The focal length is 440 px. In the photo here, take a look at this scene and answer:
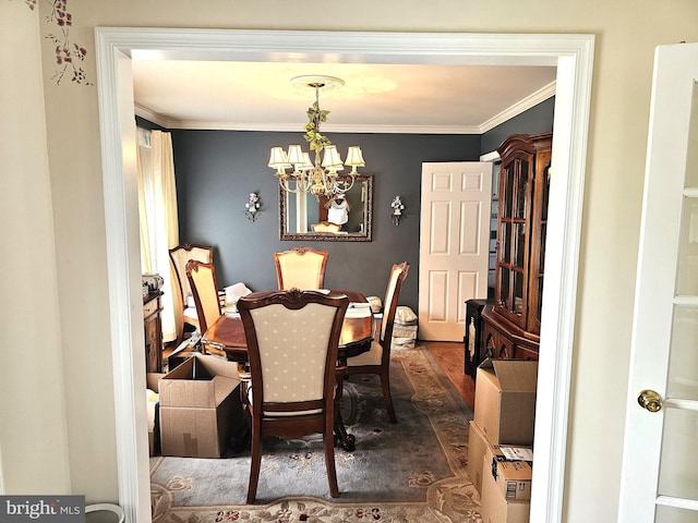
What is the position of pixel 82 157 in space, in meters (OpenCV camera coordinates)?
(-0.89, -0.35, 1.49)

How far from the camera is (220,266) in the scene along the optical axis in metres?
5.19

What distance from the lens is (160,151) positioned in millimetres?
4625

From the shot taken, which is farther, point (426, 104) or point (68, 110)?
point (426, 104)

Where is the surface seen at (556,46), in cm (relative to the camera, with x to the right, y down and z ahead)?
(68, -70, 145)

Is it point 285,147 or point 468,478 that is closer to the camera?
point 468,478

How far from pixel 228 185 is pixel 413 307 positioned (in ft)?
8.49

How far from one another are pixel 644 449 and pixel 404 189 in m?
3.99

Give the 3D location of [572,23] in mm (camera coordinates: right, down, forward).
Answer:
(731, -781, 1455)

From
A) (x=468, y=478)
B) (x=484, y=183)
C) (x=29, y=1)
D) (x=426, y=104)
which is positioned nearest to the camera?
(x=29, y=1)

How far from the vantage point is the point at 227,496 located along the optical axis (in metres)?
2.32

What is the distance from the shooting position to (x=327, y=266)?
5242 millimetres

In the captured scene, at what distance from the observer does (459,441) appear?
9.41 ft

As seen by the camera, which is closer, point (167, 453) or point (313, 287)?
point (167, 453)

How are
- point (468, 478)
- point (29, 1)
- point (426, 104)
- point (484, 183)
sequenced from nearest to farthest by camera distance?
point (29, 1) < point (468, 478) < point (426, 104) < point (484, 183)

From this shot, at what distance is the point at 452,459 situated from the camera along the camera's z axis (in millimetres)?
2666

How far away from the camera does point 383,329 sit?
333cm

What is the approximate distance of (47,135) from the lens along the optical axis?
1464 millimetres

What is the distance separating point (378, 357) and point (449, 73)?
6.63 ft

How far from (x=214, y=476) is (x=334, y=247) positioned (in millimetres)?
3090

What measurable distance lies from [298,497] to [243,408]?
0.67 metres

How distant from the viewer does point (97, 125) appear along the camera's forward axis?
4.84 ft

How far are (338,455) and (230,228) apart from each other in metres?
3.18
